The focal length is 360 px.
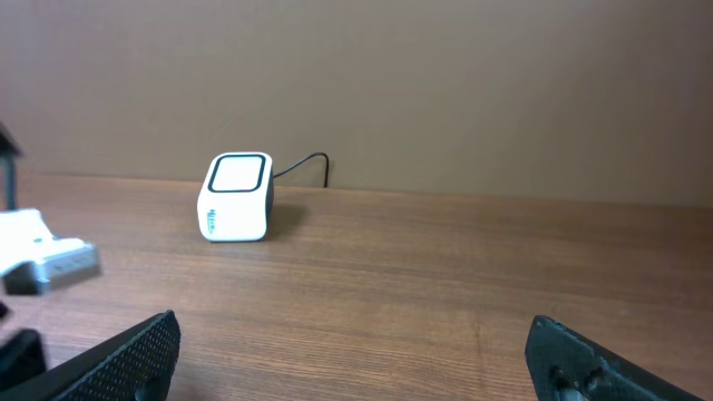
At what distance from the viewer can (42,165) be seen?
0.718 metres

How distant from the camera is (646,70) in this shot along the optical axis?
50.4cm

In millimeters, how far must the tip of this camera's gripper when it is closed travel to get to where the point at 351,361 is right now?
240

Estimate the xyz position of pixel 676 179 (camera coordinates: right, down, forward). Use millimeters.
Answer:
(510, -31, 564)

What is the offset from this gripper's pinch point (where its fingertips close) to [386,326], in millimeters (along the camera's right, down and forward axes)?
(32, 88, 252)

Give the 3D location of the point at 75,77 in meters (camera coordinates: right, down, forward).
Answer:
(-0.485, -0.213, 0.624)

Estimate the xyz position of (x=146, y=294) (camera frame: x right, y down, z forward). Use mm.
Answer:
(-223, 103, 388)

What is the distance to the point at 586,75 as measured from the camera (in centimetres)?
51.6

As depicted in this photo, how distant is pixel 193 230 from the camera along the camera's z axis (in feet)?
1.692

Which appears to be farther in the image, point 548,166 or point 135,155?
point 135,155

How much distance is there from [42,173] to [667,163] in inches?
44.35

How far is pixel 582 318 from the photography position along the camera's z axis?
0.357m

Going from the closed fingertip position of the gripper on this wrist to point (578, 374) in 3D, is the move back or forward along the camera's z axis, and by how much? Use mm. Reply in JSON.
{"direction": "back", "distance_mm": 21}

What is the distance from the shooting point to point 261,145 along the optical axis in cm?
63.5

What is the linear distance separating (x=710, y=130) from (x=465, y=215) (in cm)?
37.6

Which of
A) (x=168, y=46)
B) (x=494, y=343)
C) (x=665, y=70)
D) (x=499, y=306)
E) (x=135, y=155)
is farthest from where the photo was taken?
(x=135, y=155)

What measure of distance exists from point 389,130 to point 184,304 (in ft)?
1.276

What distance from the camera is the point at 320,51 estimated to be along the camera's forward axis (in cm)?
55.1

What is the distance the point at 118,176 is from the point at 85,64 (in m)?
0.208

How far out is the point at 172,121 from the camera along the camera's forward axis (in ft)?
2.089

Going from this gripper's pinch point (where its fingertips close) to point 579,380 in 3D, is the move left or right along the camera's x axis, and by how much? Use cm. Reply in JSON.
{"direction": "right", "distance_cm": 4.7}

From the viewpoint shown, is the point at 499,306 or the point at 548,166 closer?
the point at 499,306

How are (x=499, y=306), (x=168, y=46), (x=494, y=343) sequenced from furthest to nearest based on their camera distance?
(x=168, y=46)
(x=499, y=306)
(x=494, y=343)

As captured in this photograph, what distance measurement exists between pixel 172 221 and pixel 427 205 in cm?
39.5

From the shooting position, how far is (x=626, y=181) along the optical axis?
1.888 feet

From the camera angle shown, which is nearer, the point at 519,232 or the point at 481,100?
the point at 519,232

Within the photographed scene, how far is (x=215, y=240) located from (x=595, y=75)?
58.1cm
